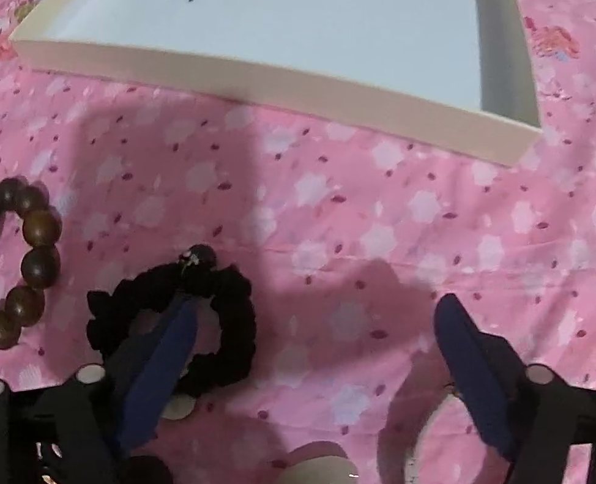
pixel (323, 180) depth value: 0.169m
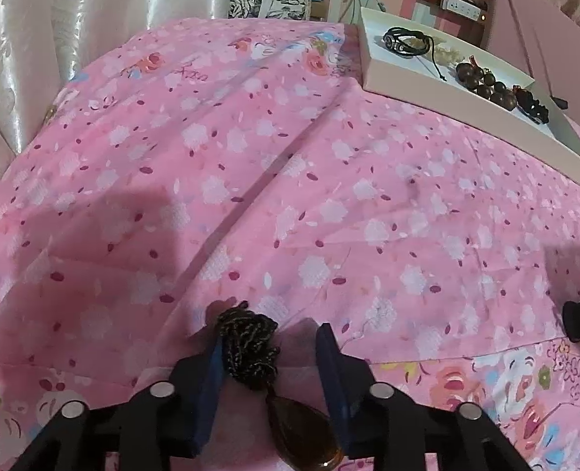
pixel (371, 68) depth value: 0.227m
